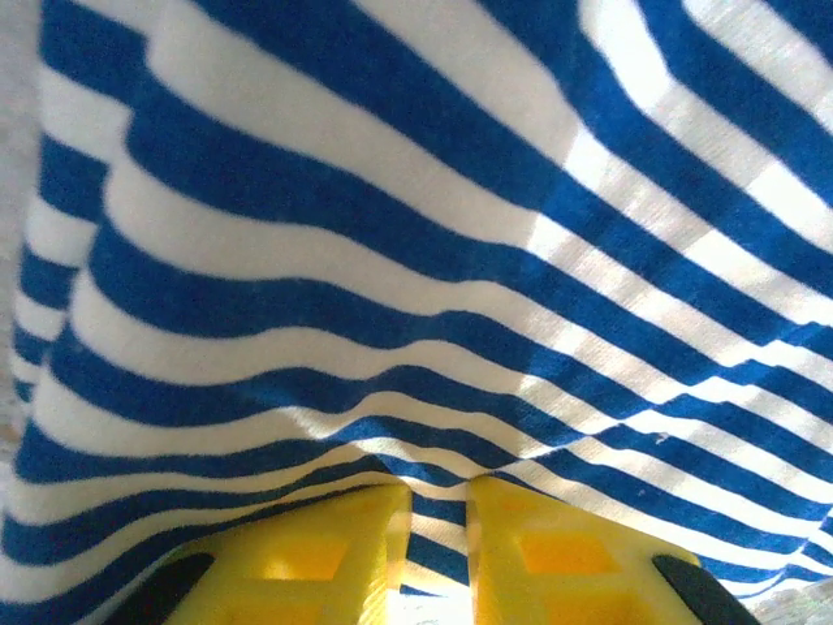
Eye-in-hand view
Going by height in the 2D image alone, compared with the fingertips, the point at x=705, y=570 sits lower.
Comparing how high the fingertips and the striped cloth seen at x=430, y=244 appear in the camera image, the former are lower.
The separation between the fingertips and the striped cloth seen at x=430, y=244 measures 5.6 centimetres.
